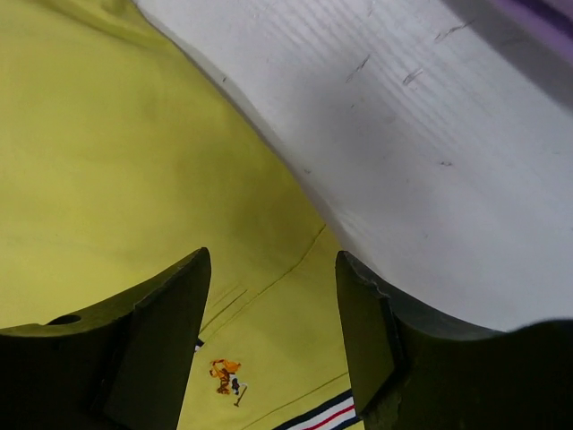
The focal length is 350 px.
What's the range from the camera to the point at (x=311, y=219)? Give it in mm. 191mm
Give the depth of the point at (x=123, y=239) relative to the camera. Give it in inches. 8.1in
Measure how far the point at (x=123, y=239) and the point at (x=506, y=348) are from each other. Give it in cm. 20.4cm
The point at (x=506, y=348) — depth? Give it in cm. 4.3cm
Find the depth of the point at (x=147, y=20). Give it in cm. 16.6cm
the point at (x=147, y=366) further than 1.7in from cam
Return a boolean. True
